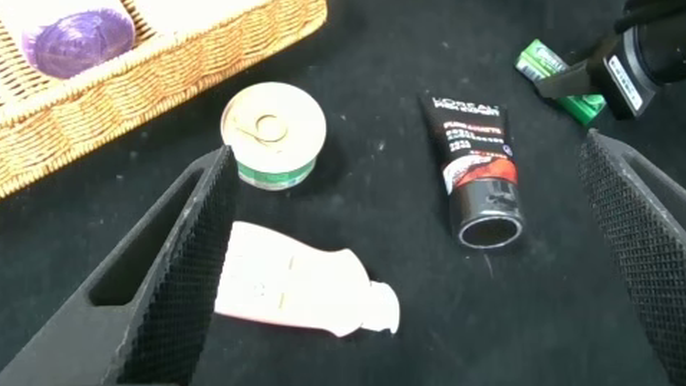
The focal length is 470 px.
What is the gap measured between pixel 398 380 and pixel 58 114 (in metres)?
0.25

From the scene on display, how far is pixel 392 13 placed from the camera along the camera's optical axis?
1.300ft

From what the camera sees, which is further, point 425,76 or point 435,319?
point 425,76

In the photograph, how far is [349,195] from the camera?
326 mm

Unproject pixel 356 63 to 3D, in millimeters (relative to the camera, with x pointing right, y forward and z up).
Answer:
(11, 370, 104)

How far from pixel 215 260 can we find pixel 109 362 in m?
0.04

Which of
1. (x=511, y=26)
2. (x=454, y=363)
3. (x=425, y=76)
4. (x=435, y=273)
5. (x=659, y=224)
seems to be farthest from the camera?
(x=511, y=26)

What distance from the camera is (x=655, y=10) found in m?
0.28

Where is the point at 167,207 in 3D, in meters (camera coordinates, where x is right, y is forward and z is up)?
(-0.036, 0.098, -0.003)

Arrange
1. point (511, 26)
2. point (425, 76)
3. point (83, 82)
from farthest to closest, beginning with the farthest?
point (511, 26) → point (425, 76) → point (83, 82)

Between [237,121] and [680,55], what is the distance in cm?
28.1

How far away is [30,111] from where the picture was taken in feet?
0.81

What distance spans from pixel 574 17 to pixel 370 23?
20.8cm

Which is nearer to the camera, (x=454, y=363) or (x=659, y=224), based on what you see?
(x=659, y=224)

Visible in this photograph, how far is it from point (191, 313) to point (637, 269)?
0.304 feet

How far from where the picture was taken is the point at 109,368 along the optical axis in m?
0.07

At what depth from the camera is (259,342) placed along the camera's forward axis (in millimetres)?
280

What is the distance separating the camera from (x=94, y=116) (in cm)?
28.5

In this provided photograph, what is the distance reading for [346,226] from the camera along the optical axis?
317mm

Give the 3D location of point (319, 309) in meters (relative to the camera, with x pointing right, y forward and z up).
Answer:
(-0.013, 0.268, -0.066)

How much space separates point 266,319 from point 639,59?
0.943 ft

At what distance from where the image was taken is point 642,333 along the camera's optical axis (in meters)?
0.32
